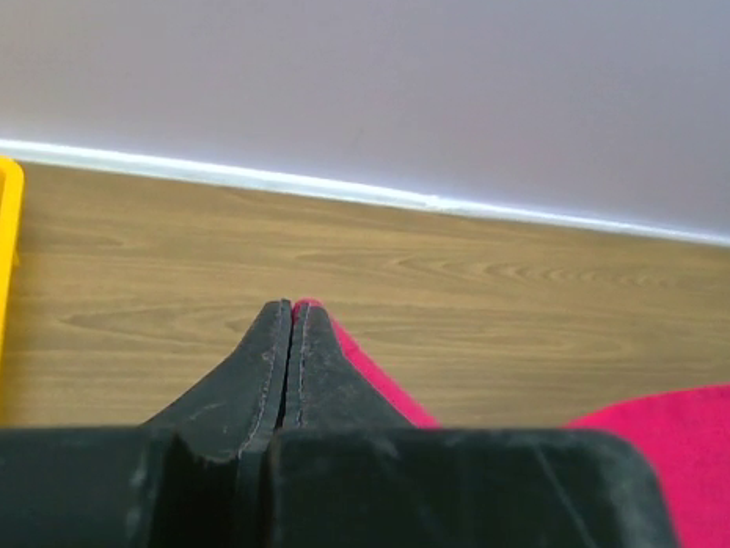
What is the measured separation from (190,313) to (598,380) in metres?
0.379

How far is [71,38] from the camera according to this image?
1.397ft

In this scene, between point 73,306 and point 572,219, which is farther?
point 572,219

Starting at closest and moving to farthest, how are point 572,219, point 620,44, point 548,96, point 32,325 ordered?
1. point 32,325
2. point 620,44
3. point 548,96
4. point 572,219

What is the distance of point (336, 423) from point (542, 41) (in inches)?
18.47

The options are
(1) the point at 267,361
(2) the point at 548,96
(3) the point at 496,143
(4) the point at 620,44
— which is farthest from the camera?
(3) the point at 496,143

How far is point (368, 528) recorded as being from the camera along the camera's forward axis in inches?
1.22

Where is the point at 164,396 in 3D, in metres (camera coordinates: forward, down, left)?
(0.444, 0.090, 0.147)

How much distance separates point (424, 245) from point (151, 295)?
0.262 m

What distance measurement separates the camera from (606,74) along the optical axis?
518 millimetres

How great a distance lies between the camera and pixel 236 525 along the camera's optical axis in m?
0.052

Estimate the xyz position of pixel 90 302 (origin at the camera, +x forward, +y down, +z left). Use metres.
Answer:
(0.458, 0.022, 0.211)

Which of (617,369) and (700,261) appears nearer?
(617,369)

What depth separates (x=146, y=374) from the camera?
0.447 meters

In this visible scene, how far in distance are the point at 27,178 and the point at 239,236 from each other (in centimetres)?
18.3

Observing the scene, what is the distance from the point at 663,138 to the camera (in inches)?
23.72

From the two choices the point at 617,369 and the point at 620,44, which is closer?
the point at 620,44

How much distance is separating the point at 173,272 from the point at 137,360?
0.266 feet

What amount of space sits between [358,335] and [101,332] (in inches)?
8.16

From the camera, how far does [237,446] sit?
0.067 meters

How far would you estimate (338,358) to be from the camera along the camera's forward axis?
0.105 m

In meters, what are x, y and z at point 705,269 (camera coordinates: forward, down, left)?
(0.730, -0.006, -0.390)

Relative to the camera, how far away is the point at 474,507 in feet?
0.104
